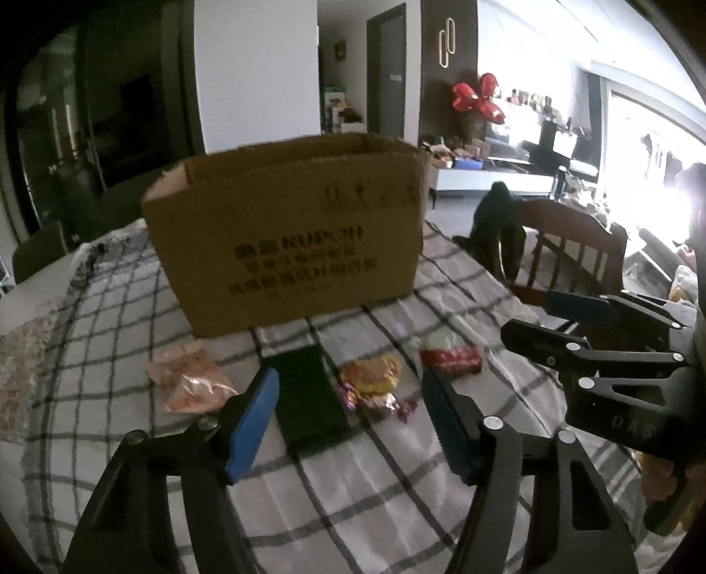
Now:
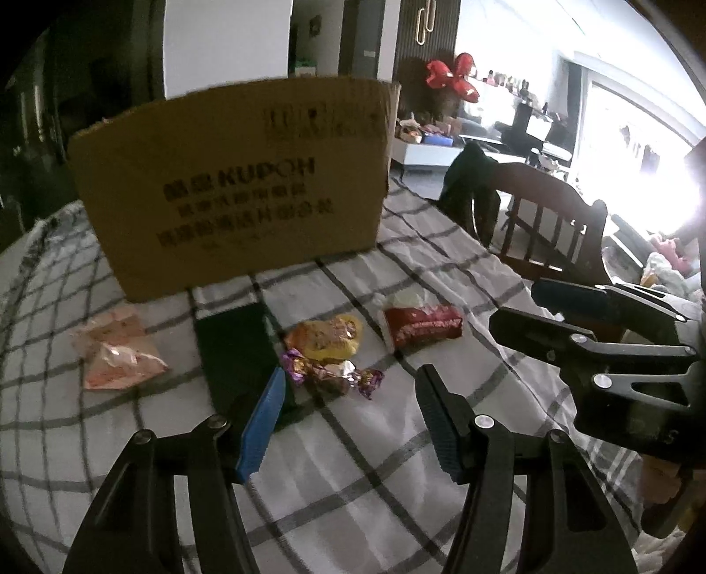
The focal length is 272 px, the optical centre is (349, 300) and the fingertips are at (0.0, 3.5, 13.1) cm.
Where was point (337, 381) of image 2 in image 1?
[381, 409]
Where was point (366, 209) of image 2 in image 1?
[404, 265]
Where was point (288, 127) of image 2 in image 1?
[340, 201]
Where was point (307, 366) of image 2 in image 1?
[358, 397]
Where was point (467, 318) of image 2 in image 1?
[487, 357]
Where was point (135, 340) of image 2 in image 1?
[210, 372]
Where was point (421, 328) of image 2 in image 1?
[448, 366]
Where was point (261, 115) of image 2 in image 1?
[317, 191]
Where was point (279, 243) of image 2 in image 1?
[332, 293]
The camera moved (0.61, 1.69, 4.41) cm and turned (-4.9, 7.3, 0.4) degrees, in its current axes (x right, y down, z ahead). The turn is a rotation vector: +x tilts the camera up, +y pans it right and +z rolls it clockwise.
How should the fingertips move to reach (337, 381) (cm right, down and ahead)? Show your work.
In image 1: (381, 409)
Lens distortion: small
Corrected for the turn = (381, 409) rotated by (4.9, -7.3, -0.4) degrees = (346, 382)
Disparity in x = 346 − 337 = 9 px, too small to triangulate
Estimated depth ≈ 14.4 cm
Right of the camera = (x − centre x) × depth / focal length = (337 − 349) × 14.4 / 272 = -0.6 cm
Down from the camera = (y − centre y) × depth / focal length = (381 − 300) × 14.4 / 272 = 4.3 cm
From the fingertips = (right, down, depth) − fingertips = (-0.6, 4.3, 14.4) − (0.0, 3.5, 13.1) = (-0.6, 0.8, 1.3) cm
Is that point where the fingertips would close? maybe
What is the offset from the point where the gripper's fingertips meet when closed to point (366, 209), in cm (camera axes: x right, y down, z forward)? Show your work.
In image 1: (404, 265)
Lens distortion: small
Corrected for the turn = (404, 265) rotated by (4.9, -7.3, -0.4) degrees = (369, 242)
Disparity in y = 242 − 209 = 33 px
Pixels from centre = 242 − 300 = -58 px
Depth = (focal length × move down − pixels from centre × move ahead) / disparity = (272 × 1.69 − (-58) × 4.41) / 33 = (459.68 − (-255.78)) / 33 = 715.46 / 33 = 21.7 cm
Right of the camera ≈ 1.3 cm
Down from the camera ≈ -7.5 cm
From the fingertips = (right, down, depth) − fingertips = (1.3, -7.5, 21.7) − (0.0, 3.5, 13.1) = (1.3, -11.0, 8.6) cm
Is that point where the fingertips would close? no
